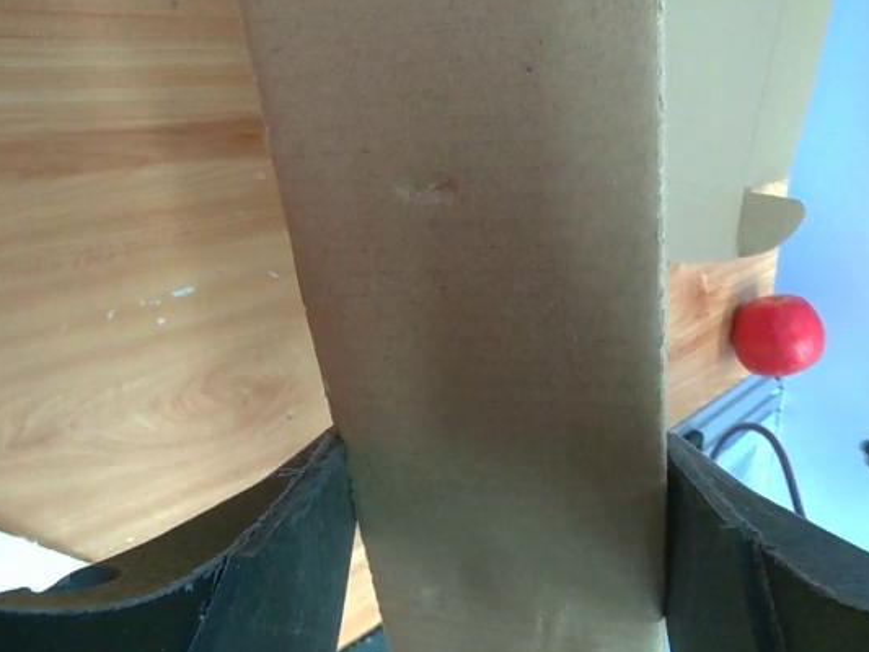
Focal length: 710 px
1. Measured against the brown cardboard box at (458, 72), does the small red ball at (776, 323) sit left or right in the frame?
right
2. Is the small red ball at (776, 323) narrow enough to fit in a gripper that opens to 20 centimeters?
yes
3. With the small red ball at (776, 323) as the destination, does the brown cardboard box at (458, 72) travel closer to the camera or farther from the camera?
farther
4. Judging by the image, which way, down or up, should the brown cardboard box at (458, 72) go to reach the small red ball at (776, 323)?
down
